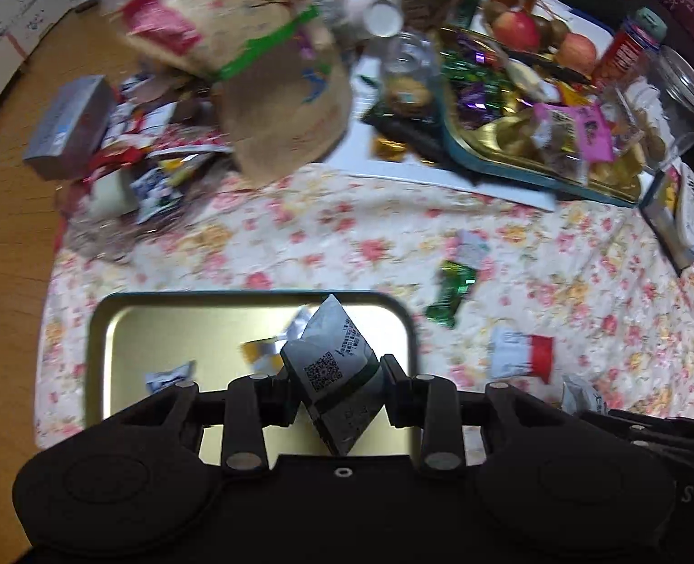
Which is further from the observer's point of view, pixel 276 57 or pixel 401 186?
pixel 401 186

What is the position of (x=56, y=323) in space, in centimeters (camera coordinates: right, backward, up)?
(-32.3, -27.0, -4.5)

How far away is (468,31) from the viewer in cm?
31.0

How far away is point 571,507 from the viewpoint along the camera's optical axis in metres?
0.040

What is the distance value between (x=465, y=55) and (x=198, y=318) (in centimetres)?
38.7

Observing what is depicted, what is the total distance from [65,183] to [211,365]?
0.307 m

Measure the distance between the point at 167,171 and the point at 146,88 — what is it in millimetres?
146

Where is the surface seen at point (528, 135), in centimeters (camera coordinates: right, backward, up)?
(16.8, -25.9, 13.5)

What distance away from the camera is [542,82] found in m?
0.281

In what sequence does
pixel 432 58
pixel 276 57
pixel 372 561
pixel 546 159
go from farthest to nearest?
pixel 432 58
pixel 546 159
pixel 276 57
pixel 372 561

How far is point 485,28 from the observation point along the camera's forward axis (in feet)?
1.340

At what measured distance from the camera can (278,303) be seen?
0.957 ft

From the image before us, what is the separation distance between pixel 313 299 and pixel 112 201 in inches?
8.88

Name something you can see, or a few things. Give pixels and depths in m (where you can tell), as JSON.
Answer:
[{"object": "big gold tray", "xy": [500, 169], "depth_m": 0.284}, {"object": "QR code", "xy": [324, 372]}, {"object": "grey box", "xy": [70, 123]}, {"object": "brown paper bag", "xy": [283, 92], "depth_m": 0.260}]

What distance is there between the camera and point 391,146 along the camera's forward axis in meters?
0.317

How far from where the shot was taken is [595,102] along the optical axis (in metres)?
0.264

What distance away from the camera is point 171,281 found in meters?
0.296

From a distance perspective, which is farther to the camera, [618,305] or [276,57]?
[618,305]
